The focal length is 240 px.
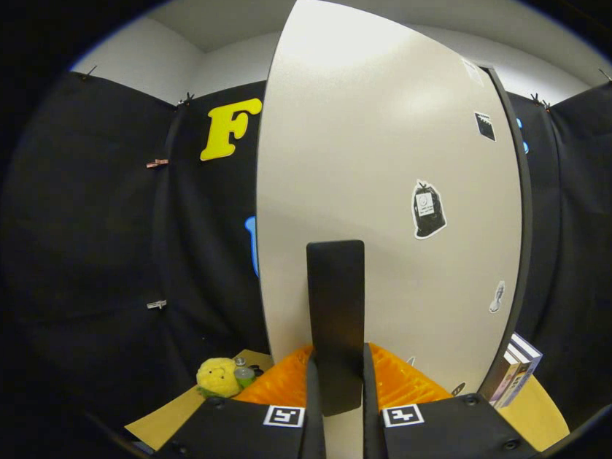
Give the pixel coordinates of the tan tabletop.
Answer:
[166, 417]

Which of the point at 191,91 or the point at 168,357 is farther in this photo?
the point at 191,91

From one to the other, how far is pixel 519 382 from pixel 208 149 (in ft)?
4.31

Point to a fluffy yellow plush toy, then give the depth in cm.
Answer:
(218, 376), 52.6 cm

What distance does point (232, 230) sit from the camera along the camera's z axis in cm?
85.3

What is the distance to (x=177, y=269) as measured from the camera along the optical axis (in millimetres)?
880

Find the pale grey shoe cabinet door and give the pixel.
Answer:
(385, 192)

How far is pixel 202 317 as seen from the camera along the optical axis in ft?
2.88

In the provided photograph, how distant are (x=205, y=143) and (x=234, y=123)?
15.2cm

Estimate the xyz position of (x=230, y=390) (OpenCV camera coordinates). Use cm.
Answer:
(-24.3, 51.1, 50.7)

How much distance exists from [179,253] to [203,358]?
53.4 cm

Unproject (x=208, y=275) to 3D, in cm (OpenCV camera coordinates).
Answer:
(-38.7, 19.6, 87.1)

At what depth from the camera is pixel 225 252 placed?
86.2 centimetres

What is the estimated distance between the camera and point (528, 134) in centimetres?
58.9

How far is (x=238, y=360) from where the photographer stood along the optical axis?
1.723ft

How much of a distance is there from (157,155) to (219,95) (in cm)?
39.8

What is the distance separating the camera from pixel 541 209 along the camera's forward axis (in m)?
0.60

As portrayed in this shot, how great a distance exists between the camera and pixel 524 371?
0.821 feet
